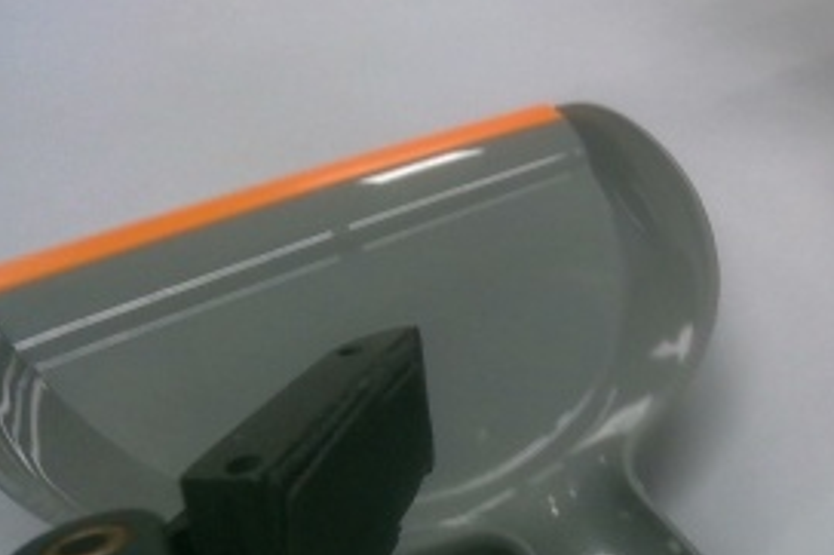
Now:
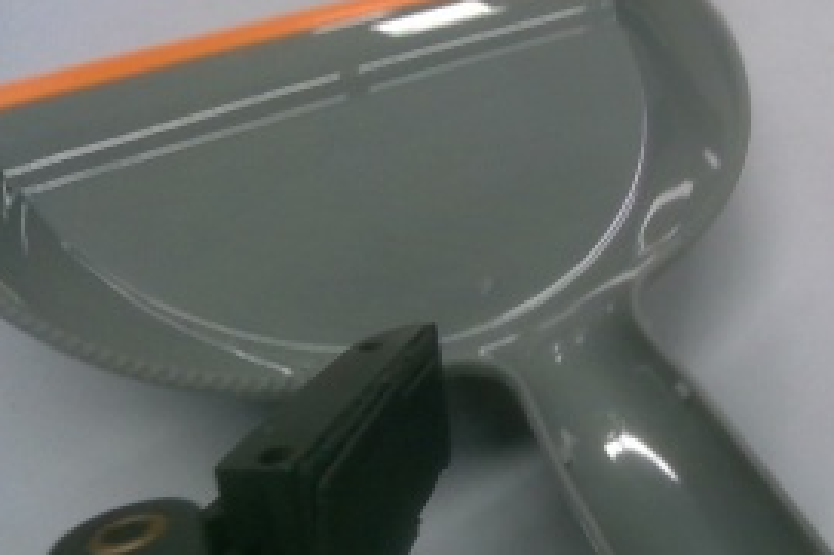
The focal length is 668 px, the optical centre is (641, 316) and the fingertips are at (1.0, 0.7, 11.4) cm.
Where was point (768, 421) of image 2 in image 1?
out of view
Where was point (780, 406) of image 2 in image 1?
[761, 540]
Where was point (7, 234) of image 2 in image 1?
[20, 413]
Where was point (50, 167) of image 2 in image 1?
[58, 339]
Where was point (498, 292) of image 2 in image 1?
[493, 442]
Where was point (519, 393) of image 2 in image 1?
[519, 546]
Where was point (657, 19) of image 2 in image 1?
[624, 166]
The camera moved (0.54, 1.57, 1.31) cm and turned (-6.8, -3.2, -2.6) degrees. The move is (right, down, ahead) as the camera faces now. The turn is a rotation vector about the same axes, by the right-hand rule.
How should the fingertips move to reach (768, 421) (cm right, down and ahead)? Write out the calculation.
In image 1: out of view, so can't triangulate
Depth: about 15.0 cm
Right of the camera = (x - centre x) * depth / focal length = (768 - 641) * 15.0 / 668 = 2.9 cm
Down from the camera = (y - centre y) * depth / focal length = (421 - 316) * 15.0 / 668 = 2.4 cm
Offset = (right, down, depth) - fingertips = (2.9, 2.4, 15.0) - (1.0, 0.7, 11.4) = (1.9, 1.7, 3.6) cm
Between the fingers? no
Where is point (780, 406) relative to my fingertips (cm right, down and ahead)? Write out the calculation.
In image 1: (761, 540)
Lens distortion: small
Without the rotation = (761, 540) rotated by (6.8, 3.2, 2.6) degrees = (787, 463)
Disparity in y = 463 - 406 = 57 px
Pixels from centre = 463 - 316 = 147 px
Depth = (focal length * move down - pixels from centre * move ahead) / disparity = (668 * 1.57 - 147 * 1.31) / 57 = (1048.76 - 192.57) / 57 = 856.19 / 57 = 15.0 cm
Right of the camera = (x - centre x) * depth / focal length = (780 - 641) * 15.0 / 668 = 3.1 cm
Down from the camera = (y - centre y) * depth / focal length = (406 - 316) * 15.0 / 668 = 2.0 cm
Offset = (right, down, depth) - fingertips = (3.1, 2.0, 15.0) - (1.0, 0.7, 11.4) = (2.1, 1.3, 3.6) cm
Between the fingers? no
